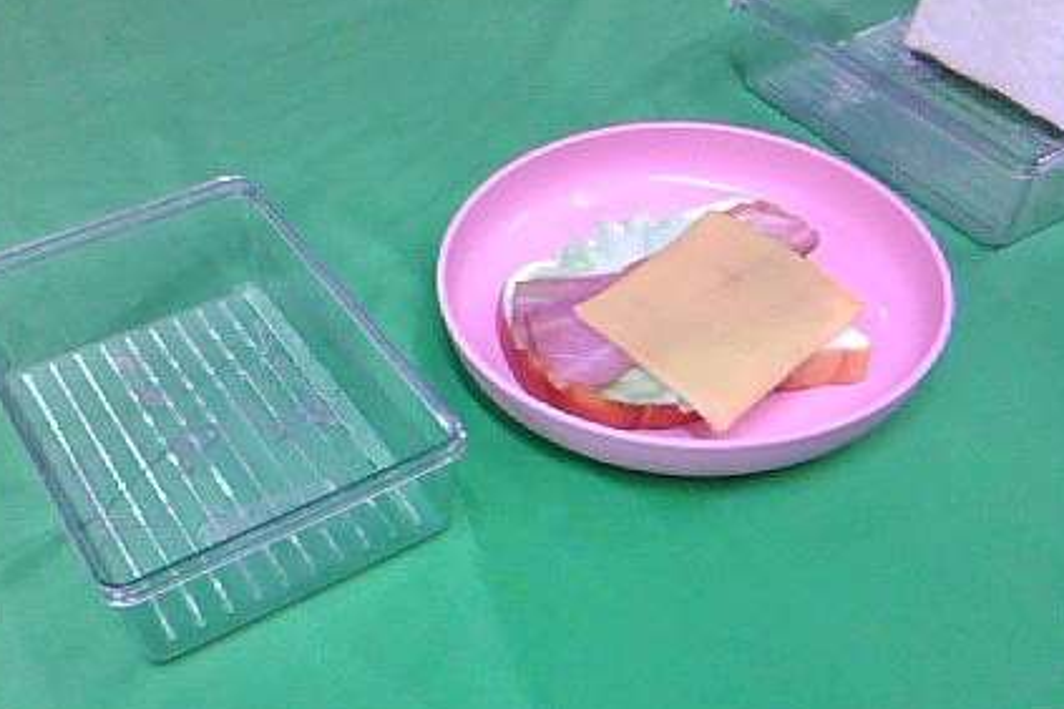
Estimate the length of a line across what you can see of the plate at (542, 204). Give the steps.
True size ≈ 21.0 cm
Edges: (438, 297), (952, 297)
Size in the image = 952 − 438 = 514 px
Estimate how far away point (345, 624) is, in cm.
44.1
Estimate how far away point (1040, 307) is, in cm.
54.6
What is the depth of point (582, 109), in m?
0.66
